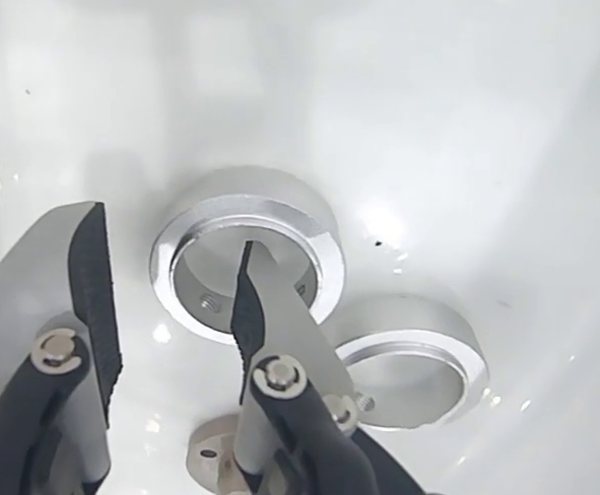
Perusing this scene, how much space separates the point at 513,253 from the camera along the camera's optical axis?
0.144 meters

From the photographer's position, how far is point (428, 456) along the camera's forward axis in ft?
0.656

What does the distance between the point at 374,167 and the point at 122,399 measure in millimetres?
126

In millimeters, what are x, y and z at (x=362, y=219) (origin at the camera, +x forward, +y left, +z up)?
(135, -16, 7)

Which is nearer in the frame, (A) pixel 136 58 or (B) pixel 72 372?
(B) pixel 72 372

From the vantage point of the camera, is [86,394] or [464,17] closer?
[86,394]

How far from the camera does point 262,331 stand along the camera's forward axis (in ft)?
0.352

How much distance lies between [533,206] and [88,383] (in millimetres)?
113

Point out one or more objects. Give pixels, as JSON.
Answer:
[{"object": "metal ring", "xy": [259, 199]}]

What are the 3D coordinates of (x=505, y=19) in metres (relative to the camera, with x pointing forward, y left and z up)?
(0.109, -0.040, 0.045)

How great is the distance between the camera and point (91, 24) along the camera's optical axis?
0.331 feet

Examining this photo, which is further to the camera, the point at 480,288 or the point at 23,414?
the point at 480,288

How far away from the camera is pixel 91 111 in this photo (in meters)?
0.112

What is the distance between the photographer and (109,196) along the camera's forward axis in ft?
0.414

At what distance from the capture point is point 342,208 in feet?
0.434

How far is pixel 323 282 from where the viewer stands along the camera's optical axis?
13.2 centimetres

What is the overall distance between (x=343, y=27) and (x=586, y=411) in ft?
0.500

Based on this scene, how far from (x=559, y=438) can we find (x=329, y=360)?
5.23 inches
